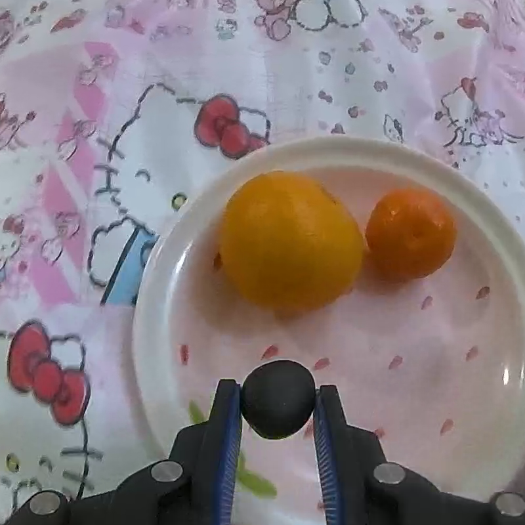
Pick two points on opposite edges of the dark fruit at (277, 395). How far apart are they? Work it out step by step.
True size: about 2.4 cm
Endpoints: (277, 360), (277, 440)
Size in the image = 440 - 360 = 80 px
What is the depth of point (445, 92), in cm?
22.7
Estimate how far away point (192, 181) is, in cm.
20.4
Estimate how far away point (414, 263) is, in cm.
17.8
